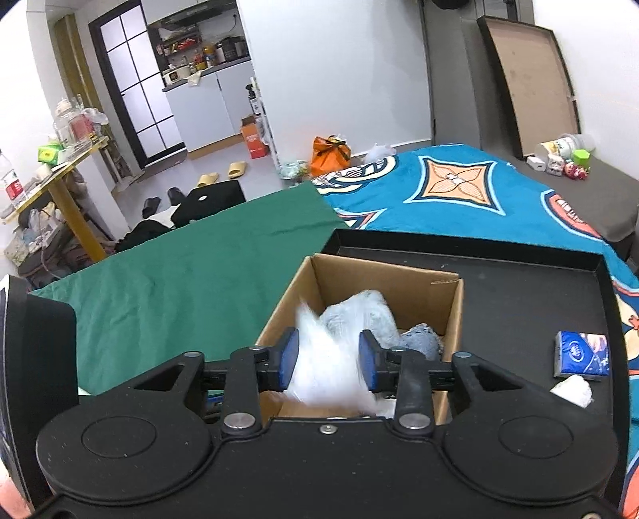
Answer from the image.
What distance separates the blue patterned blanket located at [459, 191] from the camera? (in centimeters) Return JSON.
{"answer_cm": 50.1}
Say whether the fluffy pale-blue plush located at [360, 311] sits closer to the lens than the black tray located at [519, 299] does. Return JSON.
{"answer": true}
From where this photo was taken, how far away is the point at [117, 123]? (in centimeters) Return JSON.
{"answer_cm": 226.3}
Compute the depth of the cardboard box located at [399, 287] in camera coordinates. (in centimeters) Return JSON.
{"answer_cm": 27.3}
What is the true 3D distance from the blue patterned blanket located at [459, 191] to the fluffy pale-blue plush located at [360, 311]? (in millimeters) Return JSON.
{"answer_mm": 371}
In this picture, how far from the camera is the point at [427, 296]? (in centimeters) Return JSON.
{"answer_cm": 26.5}
